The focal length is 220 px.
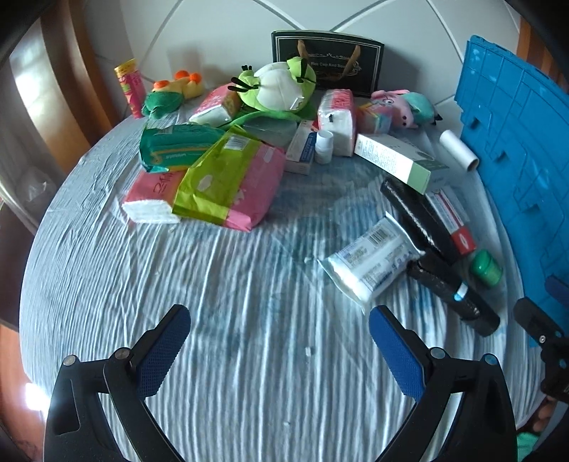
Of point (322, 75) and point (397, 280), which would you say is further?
point (322, 75)

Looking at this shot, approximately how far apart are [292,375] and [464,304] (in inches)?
7.92

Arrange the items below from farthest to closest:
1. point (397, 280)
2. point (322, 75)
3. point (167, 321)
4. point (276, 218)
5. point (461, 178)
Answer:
point (322, 75) → point (461, 178) → point (276, 218) → point (397, 280) → point (167, 321)

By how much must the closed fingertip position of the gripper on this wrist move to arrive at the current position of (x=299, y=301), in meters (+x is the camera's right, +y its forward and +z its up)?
(0.019, 0.087, -0.025)

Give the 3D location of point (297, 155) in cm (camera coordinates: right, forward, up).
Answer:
(2.5, 30.1, 12.6)

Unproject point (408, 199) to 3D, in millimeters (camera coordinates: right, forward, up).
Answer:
(167, 248, 56)

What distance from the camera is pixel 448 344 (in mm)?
174

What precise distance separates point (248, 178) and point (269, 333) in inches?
6.69

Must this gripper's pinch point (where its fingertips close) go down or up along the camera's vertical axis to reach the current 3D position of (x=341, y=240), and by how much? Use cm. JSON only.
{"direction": "up", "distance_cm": 3.7}

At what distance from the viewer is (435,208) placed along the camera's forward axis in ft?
0.81

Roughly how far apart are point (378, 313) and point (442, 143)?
1.572 feet

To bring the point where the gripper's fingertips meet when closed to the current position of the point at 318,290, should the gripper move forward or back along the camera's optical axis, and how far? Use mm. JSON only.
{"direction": "forward", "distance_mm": 92}

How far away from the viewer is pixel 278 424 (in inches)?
6.06

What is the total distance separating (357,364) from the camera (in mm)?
181

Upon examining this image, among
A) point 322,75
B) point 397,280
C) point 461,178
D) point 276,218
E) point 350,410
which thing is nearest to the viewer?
point 350,410

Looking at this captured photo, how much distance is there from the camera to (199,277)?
235 millimetres

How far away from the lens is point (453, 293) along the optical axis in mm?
181

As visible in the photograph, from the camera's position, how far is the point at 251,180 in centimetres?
24.3

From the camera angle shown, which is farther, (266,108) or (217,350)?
(266,108)

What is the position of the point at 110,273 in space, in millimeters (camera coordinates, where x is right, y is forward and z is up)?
(-240, 239, -44)

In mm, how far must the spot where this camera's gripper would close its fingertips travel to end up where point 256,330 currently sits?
94

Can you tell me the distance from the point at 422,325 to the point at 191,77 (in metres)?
0.71

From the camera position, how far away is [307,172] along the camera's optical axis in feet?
0.99

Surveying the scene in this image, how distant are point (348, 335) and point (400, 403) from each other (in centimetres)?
10.0

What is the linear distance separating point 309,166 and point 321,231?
0.10m

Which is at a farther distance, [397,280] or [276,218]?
[276,218]

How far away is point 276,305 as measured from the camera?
216mm
